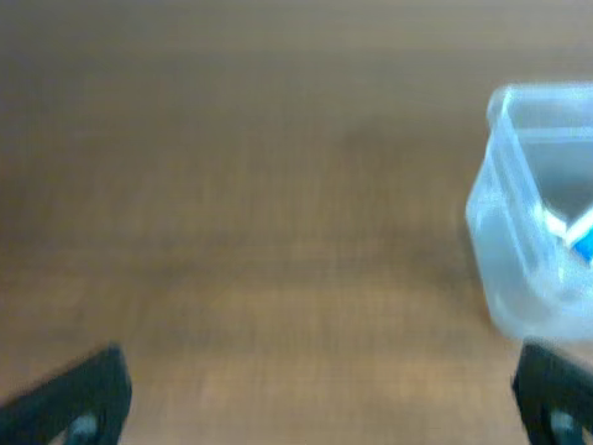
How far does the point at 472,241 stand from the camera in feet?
0.939

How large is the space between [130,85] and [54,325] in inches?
9.66

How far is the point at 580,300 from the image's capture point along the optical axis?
170 millimetres

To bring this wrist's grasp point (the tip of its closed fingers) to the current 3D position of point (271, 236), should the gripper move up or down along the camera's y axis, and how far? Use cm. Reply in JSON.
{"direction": "up", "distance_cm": 2.3}

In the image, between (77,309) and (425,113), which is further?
(425,113)

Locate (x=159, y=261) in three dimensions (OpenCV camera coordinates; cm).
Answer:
(-9.7, 2.8, 29.5)

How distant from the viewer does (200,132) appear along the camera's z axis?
0.367 meters

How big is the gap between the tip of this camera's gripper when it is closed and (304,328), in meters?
0.168

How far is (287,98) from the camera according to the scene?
0.387 meters

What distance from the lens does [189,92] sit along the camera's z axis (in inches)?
15.76

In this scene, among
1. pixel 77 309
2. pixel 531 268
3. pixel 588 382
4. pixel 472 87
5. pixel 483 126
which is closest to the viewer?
pixel 588 382

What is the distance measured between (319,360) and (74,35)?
17.75 inches

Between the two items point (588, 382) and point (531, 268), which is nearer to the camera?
point (588, 382)

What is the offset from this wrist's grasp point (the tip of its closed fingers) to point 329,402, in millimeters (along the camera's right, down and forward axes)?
(13, 72, 139)

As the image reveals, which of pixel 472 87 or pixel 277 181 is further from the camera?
pixel 472 87

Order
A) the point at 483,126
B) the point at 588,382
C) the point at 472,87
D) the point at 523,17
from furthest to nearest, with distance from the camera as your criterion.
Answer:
the point at 523,17
the point at 472,87
the point at 483,126
the point at 588,382

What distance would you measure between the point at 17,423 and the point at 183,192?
0.899ft

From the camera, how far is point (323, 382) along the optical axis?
0.789ft

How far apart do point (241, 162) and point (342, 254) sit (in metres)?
0.122

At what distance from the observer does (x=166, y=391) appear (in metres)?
0.245

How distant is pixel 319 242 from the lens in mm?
295

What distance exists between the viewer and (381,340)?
25.2 centimetres

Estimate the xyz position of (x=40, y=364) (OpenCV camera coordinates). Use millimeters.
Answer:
(-159, 88, 259)

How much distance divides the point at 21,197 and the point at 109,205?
0.245 feet

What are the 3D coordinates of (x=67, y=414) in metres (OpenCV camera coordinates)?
(-0.042, 0.035, 0.075)

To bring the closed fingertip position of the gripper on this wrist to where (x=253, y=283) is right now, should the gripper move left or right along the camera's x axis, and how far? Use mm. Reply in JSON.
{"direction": "left", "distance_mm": 35}

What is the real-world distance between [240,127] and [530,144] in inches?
9.32
